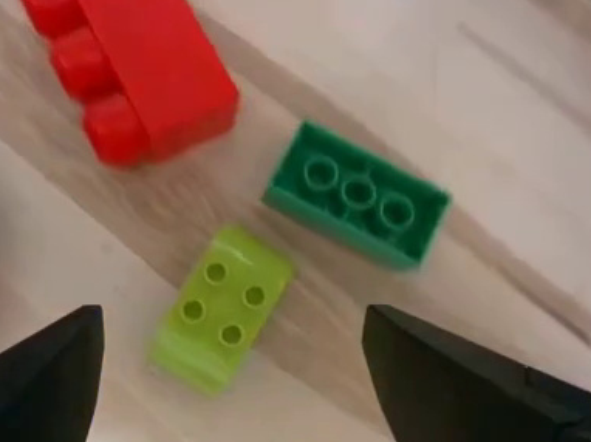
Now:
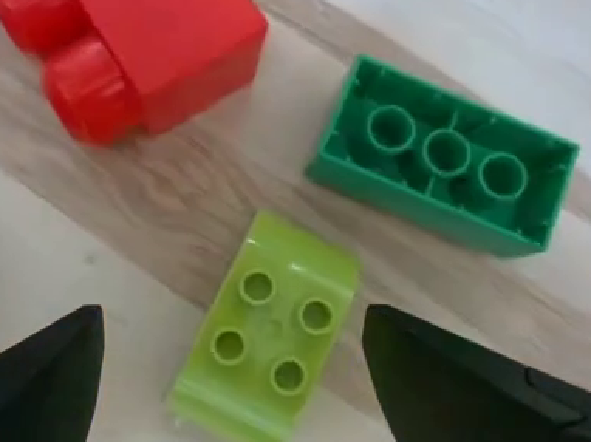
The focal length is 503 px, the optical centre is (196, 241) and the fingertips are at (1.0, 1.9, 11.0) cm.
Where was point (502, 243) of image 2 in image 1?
[391, 258]
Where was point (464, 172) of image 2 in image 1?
[371, 207]
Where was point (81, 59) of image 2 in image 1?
[110, 107]
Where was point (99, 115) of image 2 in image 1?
[120, 146]
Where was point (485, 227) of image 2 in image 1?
[380, 247]
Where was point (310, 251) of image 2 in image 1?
[256, 251]
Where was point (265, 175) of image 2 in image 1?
[234, 197]
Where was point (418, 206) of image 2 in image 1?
[335, 228]
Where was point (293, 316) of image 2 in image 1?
[239, 295]
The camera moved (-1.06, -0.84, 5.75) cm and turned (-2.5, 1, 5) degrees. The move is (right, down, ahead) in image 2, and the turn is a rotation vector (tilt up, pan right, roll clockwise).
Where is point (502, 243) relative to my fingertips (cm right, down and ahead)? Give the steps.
In image 1: (391, 258)
Lens distortion: small
With the camera's turn undone = (391, 258) rotated by (2.5, -1, -5) degrees = (381, 219)
Shift in x = 381 − 502 = -121 px
Pixels from centre = 381 − 196 = 185 px
Depth = (focal length × move right − pixels from centre × move ahead) / shift = (503 × (-1.06) − 185 × 5.75) / (-121) = (-533.18 − 1063.75) / (-121) = -1596.93 / (-121) = 13.2 cm
Right of the camera = (x − centre x) × depth / focal length = (502 − 196) × 13.2 / 503 = 8.0 cm
Down from the camera = (y − centre y) × depth / focal length = (243 − 241) × 13.2 / 503 = 0.1 cm
Offset = (right, down, depth) − fingertips = (8.0, 0.1, 13.2) − (1.0, 1.9, 11.0) = (7.0, -1.8, 2.2) cm
Would closing now pinch that exact spot? no
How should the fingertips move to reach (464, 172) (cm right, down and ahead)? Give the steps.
In image 1: (371, 207)
Lens distortion: small
With the camera's turn undone = (371, 207) rotated by (2.5, -1, -5) degrees = (357, 170)
Shift in x = 357 − 464 = -107 px
Pixels from centre = 357 − 196 = 161 px
Depth = (focal length × move right − pixels from centre × move ahead) / shift = (503 × (-1.06) − 161 × 5.75) / (-107) = (-533.18 − 925.75) / (-107) = -1458.93 / (-107) = 13.6 cm
Right of the camera = (x − centre x) × depth / focal length = (464 − 196) × 13.6 / 503 = 7.2 cm
Down from the camera = (y − centre y) × depth / focal length = (172 − 241) × 13.6 / 503 = -1.9 cm
Offset = (right, down, depth) − fingertips = (7.2, -1.9, 13.6) − (1.0, 1.9, 11.0) = (6.2, -3.8, 2.6) cm
Would closing now pinch that exact spot? no
